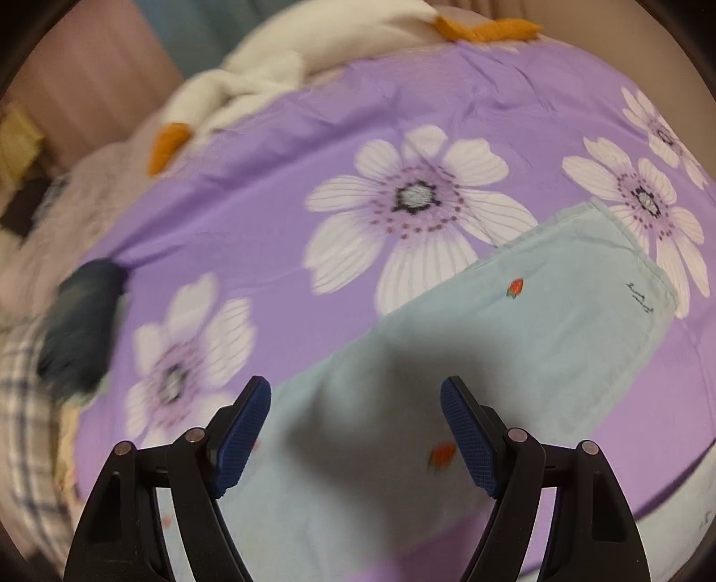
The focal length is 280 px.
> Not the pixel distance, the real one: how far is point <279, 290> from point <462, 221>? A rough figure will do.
Looks like 0.18 metres.
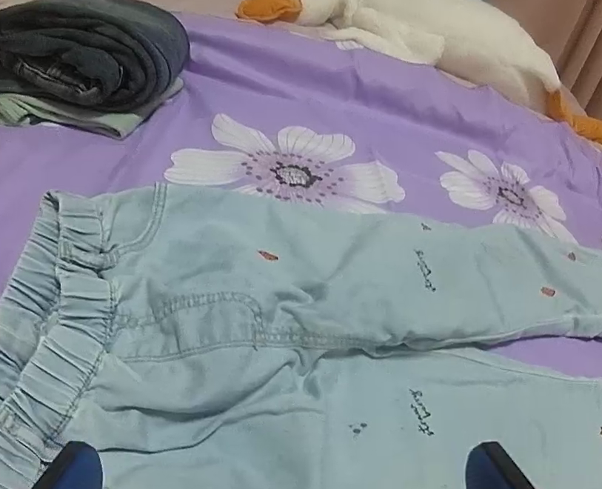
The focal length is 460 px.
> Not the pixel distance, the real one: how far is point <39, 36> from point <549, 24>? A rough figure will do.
Looks like 1.58 metres.
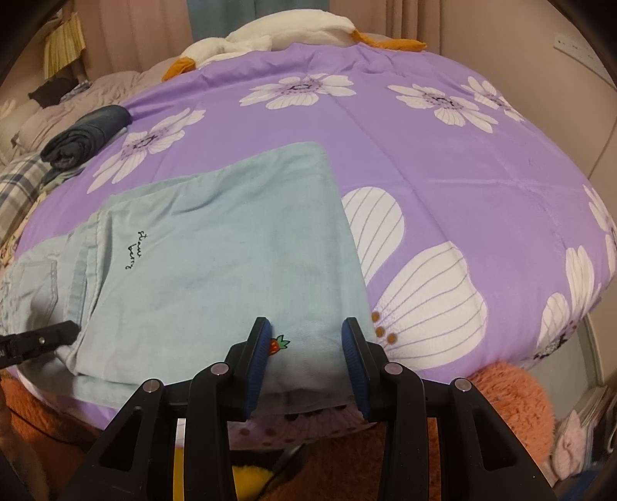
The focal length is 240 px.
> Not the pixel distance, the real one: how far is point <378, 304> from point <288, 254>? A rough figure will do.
Looks like 0.06 metres.
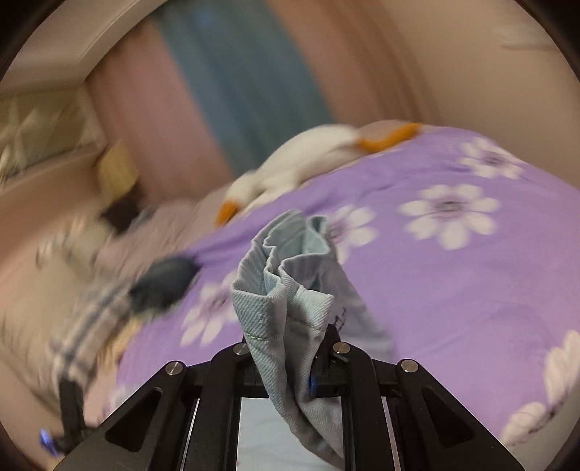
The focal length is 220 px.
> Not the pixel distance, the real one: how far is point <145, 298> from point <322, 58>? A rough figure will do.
Looks like 1.59 metres.
